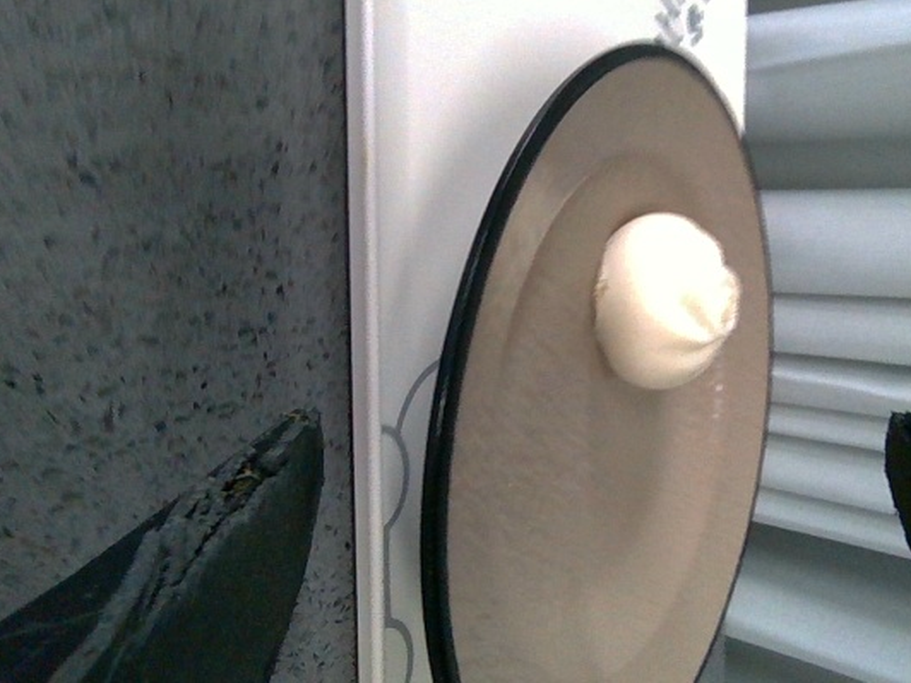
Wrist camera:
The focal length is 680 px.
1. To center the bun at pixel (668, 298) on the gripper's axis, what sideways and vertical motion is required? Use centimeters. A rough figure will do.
Go 3 centimeters to the right and 4 centimeters down.
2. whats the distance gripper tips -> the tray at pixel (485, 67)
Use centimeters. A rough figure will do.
I'd put it at 15 centimeters.
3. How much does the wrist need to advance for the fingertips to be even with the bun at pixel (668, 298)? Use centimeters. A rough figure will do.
That'd be 10 centimeters.
